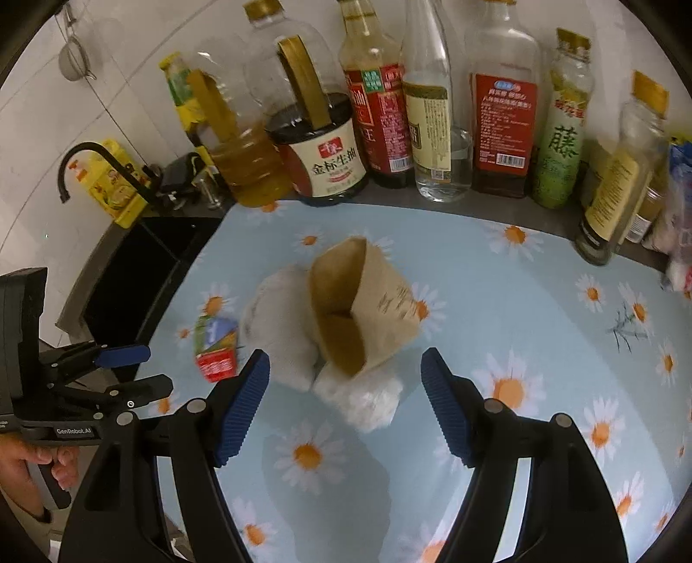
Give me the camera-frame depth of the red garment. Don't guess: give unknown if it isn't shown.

unknown

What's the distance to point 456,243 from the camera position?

9.4 in.

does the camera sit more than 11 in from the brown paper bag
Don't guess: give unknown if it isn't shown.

No.

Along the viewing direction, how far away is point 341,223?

11.5 in.

